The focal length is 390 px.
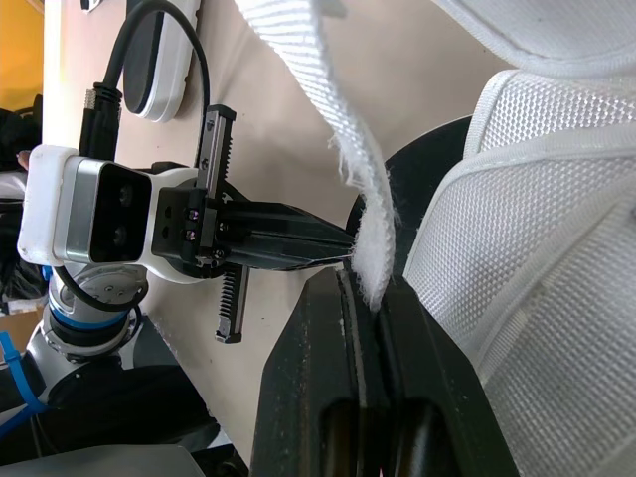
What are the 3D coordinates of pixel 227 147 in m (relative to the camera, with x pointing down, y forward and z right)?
(-0.046, 0.198, -0.046)

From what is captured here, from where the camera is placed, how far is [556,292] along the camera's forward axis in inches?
3.42

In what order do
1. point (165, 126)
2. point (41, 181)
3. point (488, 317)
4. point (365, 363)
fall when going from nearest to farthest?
point (365, 363)
point (488, 317)
point (41, 181)
point (165, 126)

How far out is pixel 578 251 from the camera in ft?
0.284

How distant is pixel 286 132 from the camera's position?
22.9cm

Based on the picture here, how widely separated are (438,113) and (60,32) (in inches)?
24.58

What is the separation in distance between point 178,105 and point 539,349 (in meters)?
0.298

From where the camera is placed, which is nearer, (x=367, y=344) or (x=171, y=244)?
(x=367, y=344)

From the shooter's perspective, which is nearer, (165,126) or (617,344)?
(617,344)

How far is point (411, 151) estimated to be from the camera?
16.1cm

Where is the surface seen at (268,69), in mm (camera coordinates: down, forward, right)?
(-103, 239, -30)

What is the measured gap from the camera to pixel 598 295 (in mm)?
80

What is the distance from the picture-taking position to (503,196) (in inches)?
4.45

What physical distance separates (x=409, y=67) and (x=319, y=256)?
92 millimetres

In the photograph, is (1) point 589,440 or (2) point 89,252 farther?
(2) point 89,252

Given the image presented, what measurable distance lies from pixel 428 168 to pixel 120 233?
129 millimetres

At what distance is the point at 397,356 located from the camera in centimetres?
6.2

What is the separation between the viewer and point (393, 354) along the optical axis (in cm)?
6.2

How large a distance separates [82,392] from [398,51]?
390 millimetres

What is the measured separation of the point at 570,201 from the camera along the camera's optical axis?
3.76 inches

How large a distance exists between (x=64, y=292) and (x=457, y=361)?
30.1 cm

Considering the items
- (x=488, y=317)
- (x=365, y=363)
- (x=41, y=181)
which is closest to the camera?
(x=365, y=363)

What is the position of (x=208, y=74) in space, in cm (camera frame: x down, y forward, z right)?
(-11.3, 26.8, -7.5)
